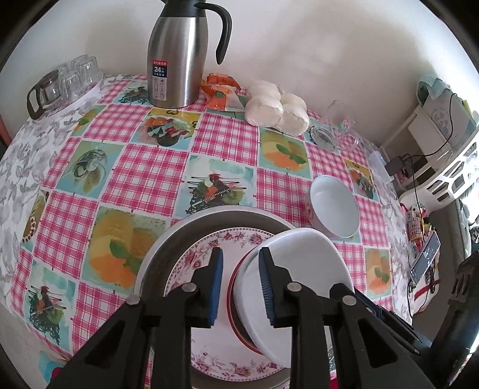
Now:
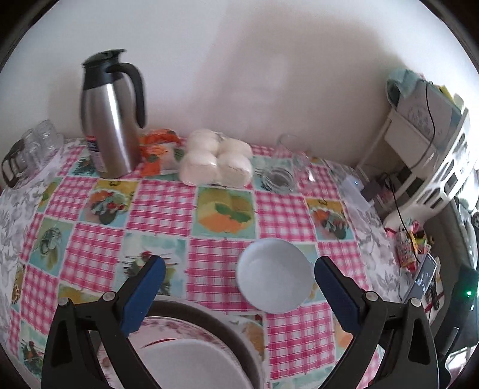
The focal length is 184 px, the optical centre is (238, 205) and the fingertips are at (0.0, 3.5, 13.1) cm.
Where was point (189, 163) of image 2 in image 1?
[259, 103]
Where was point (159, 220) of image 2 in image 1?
[226, 148]
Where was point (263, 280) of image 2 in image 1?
[327, 208]
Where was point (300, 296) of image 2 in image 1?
[352, 228]
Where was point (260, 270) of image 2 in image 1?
[324, 200]
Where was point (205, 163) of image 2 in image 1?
[273, 106]
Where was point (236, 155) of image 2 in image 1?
[298, 107]
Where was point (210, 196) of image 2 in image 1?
[270, 137]
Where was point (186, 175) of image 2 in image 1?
[253, 114]
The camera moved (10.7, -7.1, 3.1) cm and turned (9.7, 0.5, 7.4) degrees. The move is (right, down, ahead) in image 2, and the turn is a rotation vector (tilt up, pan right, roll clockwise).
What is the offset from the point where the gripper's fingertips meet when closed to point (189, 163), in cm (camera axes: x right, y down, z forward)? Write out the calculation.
Match in image 1: (259, 103)
Lens distortion: too large to triangulate
Depth by eye ≈ 32.1 cm
Right of the camera ≈ -9.0 cm
Down from the camera ≈ -7.7 cm
From the fingertips = (right, down, depth) - fingertips = (-9.0, -7.7, 32.1) - (0.0, 3.5, 13.1) = (-9.0, -11.2, 19.0) cm
Would closing now pinch that exact spot? no
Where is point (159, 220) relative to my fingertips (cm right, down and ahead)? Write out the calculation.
Match in image 1: (226, 148)
Lens distortion: too large to triangulate
Depth by eye ≈ 30.7 cm
Right of the camera ≈ -14.2 cm
Down from the camera ≈ 2.7 cm
From the fingertips = (right, down, depth) - fingertips = (-14.2, 2.7, 30.7) - (0.0, 3.5, 13.1) = (-14.2, -0.8, 17.6) cm
Would closing now pinch that exact spot? no
